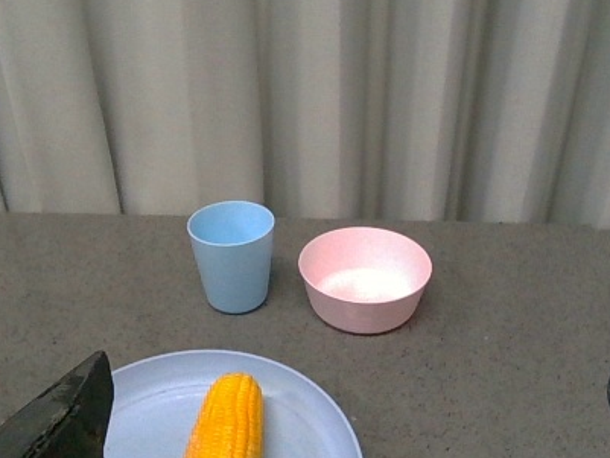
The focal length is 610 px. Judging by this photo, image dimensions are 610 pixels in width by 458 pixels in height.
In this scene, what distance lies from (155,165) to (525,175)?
41.9 cm

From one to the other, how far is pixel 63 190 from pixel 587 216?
0.619 m

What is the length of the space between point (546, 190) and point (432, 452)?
39.8 centimetres

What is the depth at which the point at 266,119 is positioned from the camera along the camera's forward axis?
26.86 inches

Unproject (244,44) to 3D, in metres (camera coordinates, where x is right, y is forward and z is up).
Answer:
(-0.063, 0.625, 0.190)

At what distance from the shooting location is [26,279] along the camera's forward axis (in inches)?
23.97

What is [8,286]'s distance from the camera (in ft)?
1.966

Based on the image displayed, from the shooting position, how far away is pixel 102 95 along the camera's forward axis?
668 mm

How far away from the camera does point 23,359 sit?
508 mm

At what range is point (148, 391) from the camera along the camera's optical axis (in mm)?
451

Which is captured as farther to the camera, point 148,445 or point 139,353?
point 139,353

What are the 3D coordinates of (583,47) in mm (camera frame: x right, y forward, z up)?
(293, 637, 191)

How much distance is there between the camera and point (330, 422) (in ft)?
1.368

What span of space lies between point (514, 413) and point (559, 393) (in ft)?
0.149

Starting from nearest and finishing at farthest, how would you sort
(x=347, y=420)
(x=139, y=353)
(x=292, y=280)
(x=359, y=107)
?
(x=347, y=420) → (x=139, y=353) → (x=292, y=280) → (x=359, y=107)

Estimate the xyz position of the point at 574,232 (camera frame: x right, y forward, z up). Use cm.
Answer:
(30.3, 68.3, -0.3)

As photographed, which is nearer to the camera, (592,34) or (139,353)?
(139,353)

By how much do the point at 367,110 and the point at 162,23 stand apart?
0.237 meters

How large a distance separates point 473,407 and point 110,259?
15.42 inches

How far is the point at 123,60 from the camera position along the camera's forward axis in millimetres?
637

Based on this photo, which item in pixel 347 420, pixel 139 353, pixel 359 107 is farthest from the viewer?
pixel 359 107

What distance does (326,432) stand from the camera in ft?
1.362

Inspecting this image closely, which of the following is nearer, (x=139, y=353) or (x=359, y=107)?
(x=139, y=353)
